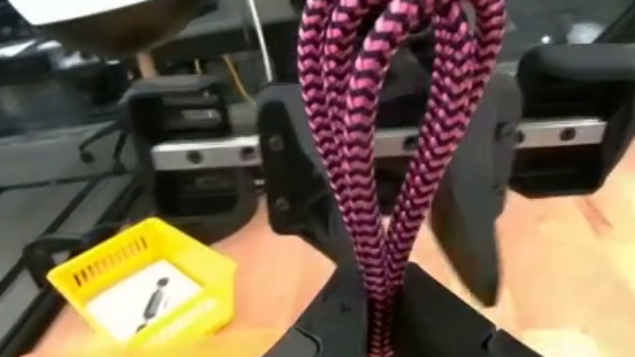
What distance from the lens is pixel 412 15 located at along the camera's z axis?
0.225 feet

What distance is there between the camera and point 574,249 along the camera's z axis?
0.467 m

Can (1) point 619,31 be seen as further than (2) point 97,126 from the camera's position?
No

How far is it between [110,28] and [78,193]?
2588 mm

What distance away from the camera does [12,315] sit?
1968 mm

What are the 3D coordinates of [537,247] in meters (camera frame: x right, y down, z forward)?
(0.205, 0.065, 0.479)

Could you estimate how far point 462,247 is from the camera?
14.2cm

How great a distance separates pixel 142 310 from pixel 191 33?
654 millimetres

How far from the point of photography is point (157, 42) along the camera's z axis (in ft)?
1.778

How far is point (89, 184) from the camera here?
2.889 meters

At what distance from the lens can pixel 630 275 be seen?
42.5 centimetres

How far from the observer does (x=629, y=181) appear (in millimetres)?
545

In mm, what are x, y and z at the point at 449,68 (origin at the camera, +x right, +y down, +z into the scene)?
(19, -16, 75)

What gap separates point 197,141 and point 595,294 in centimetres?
36.2

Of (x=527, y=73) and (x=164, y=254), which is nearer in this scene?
(x=527, y=73)

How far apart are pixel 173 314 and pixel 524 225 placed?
0.340m

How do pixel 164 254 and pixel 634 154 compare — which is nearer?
pixel 164 254

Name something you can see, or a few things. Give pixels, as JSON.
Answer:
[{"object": "dark-red cord", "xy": [395, 144]}]
